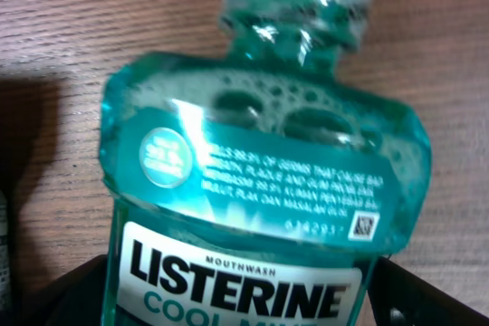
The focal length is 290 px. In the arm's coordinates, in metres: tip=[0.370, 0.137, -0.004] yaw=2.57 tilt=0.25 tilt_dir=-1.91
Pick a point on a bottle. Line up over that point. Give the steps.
Bottle: at (265, 162)
Going straight down, the gripper lands at: (241, 269)
Gap right in the picture ≈ 0.006 m
Gap up in the picture ≈ 0.041 m
Picture right, in the arm's axes = (cos(yaw), sin(yaw)) = (cos(2.57), sin(2.57)) = (-0.841, 0.541)
Picture up, in the arm's axes = (-sin(yaw), cos(yaw)) = (-0.541, -0.841)
Move = gap right × picture right + gap up × picture up = 0.006 × (-0.841, 0.541) + 0.041 × (-0.541, -0.841) = (-0.027, -0.031) m
Goal = tip + move = (0.370, 0.137) + (-0.027, -0.031) = (0.343, 0.106) m
Length of the move = √((-0.027)² + (-0.031)²) = 0.041 m
Lined up before the move (within 0.02 m)? 0.041 ≥ 0.02, so no
